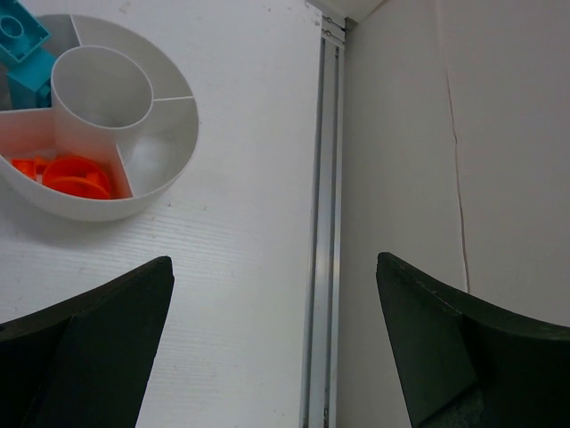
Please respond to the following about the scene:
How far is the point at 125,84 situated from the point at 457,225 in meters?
0.350

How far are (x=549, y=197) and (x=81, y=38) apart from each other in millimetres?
413

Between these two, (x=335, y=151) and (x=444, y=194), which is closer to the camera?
(x=444, y=194)

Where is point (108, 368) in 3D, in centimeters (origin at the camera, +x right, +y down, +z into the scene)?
(-4.9, 4.1, 9.5)

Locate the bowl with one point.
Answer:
(178,169)

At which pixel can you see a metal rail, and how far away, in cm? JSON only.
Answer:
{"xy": [322, 223], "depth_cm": 48.8}

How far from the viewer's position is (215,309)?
36.1 cm

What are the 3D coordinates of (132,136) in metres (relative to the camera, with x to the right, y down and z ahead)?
(-0.115, -0.059, 0.261)

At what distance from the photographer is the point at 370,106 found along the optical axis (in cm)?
54.1

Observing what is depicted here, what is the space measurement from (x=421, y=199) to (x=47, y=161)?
38.4 centimetres

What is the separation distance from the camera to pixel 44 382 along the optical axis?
70 millimetres

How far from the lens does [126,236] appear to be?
331 millimetres

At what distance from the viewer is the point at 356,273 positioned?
1.553 ft

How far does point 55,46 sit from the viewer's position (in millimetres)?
255

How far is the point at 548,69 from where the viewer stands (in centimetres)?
34.3

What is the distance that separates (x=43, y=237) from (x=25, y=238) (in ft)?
0.040

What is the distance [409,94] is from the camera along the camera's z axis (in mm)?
487

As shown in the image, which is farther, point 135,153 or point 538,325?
point 135,153

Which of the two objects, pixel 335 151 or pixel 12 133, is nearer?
pixel 12 133
